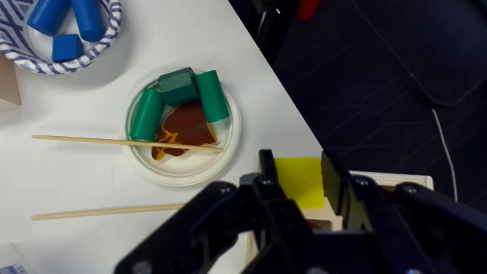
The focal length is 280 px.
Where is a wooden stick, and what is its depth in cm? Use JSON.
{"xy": [126, 142], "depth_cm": 33.7}
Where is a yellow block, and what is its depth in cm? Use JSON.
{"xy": [301, 182], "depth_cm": 17.2}
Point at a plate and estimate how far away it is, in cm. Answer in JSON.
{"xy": [179, 179], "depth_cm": 34.2}
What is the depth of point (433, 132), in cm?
128.3
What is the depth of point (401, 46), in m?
0.24
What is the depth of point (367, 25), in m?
0.25
